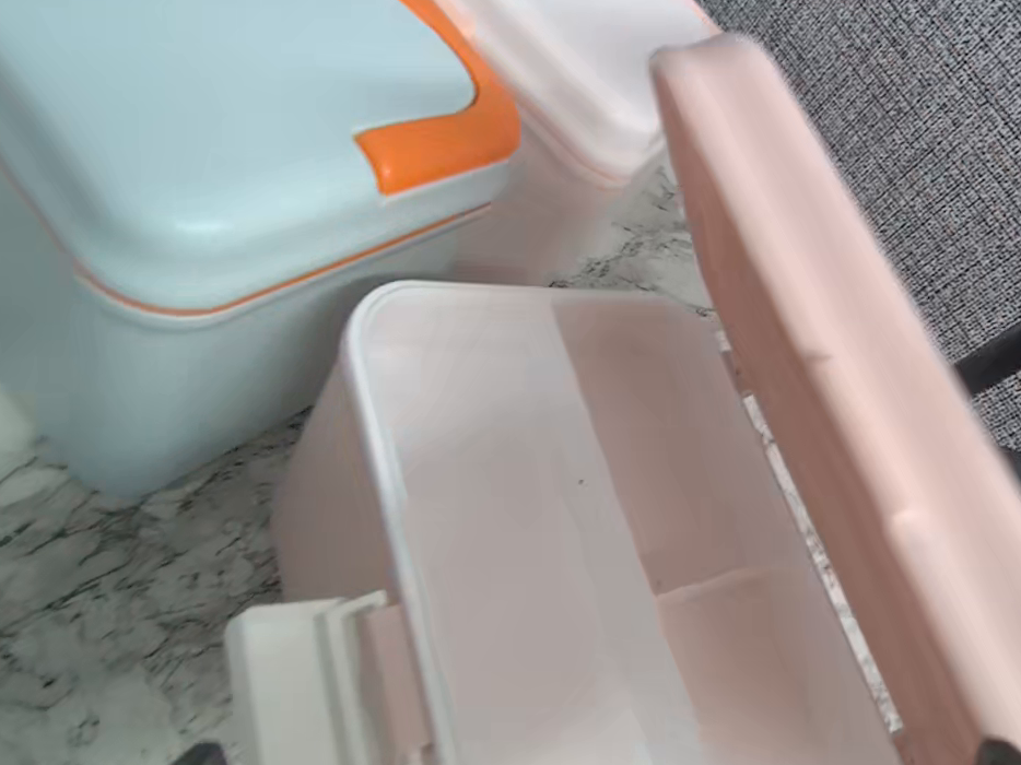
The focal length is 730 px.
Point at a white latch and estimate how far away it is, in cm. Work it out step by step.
Pixel: (331, 738)
Edges: (237, 726), (422, 705)
Apparent size = √((422 − 237)² + (726 − 705)²) = 186 px
True size ≈ 4.0 cm
Distance from the camera = focal length × true size ÷ apparent size = 730 × 4.0 ÷ 186 = 15.7 cm
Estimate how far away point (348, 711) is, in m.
0.167
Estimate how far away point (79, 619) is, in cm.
24.9
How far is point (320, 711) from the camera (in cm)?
16.3
